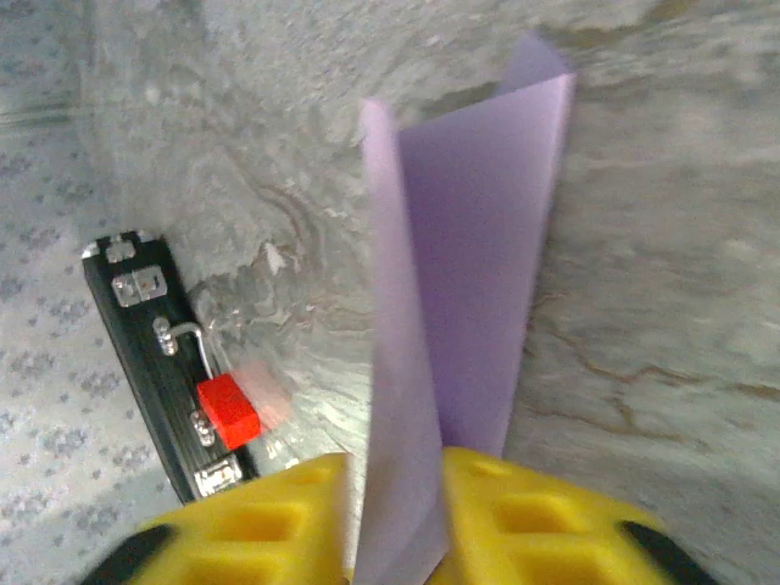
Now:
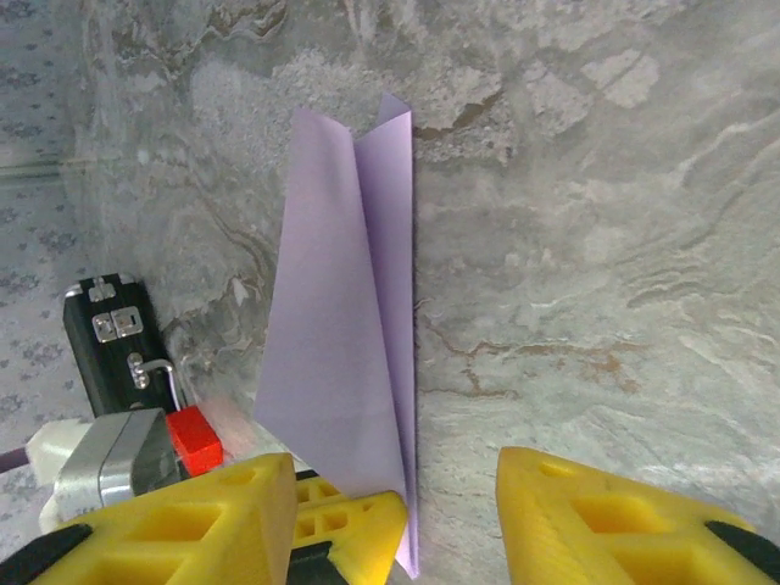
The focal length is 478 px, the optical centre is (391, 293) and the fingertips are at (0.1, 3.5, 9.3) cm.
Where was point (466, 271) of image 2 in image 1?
[634, 261]
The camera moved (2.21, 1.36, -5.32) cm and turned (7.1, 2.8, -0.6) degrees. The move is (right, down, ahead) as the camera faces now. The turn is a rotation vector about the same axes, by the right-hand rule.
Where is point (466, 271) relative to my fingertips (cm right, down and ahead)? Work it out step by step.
Same point in image 1: (634, 261)
Lens distortion: small
With the camera's turn undone = (634, 261) rotated by (-7.1, -2.8, 0.6) degrees = (605, 323)
Parallax in x = 605 − 466 = 139 px
Pixels from centre = 605 − 391 = 214 px
Depth = (focal length × move right − pixels from centre × move ahead) ÷ parallax = (478 × 2.21 − 214 × (-5.32)) ÷ 139 = (1056.38 − (-1138.48)) ÷ 139 = 2194.86 ÷ 139 = 15.8 cm
Right of the camera = (x − centre x) × depth ÷ focal length = (466 − 391) × 15.8 ÷ 478 = 2.5 cm
Down from the camera = (y − centre y) × depth ÷ focal length = (271 − 293) × 15.8 ÷ 478 = -0.7 cm
From the fingertips = (right, down, depth) − fingertips = (2.5, -0.7, 15.8) − (0.1, 3.5, 9.3) = (2.4, -4.2, 6.5) cm
Would closing now pinch that exact spot? no
